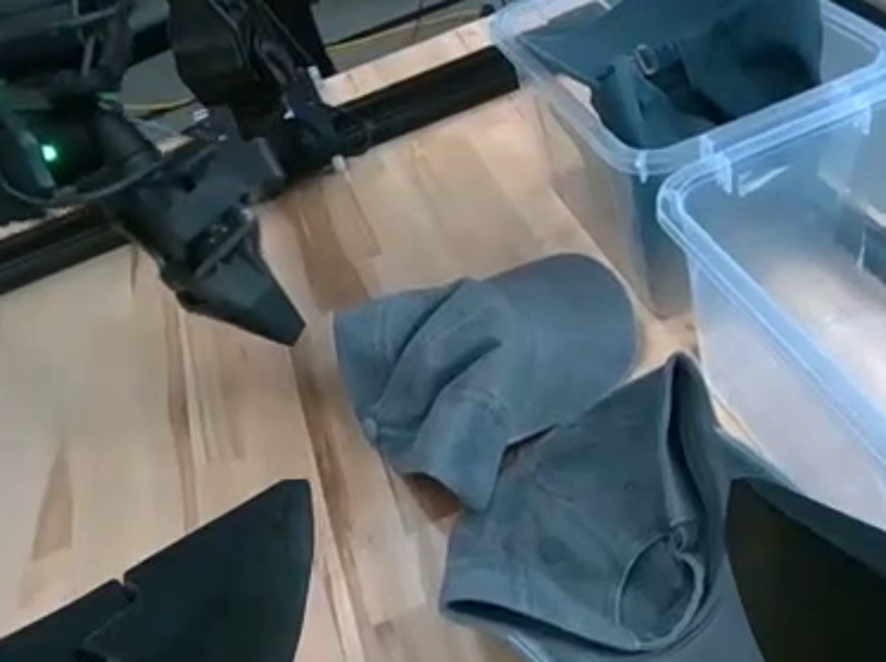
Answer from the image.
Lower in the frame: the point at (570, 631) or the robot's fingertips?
In the frame, the point at (570, 631) appears lower than the robot's fingertips.
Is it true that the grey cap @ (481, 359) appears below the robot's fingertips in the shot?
No.
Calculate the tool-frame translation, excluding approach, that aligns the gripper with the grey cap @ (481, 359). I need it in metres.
It's 0.001 meters to the right and 0.107 meters down.
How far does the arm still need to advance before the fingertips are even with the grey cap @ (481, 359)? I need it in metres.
The grey cap @ (481, 359): 0.365 meters.
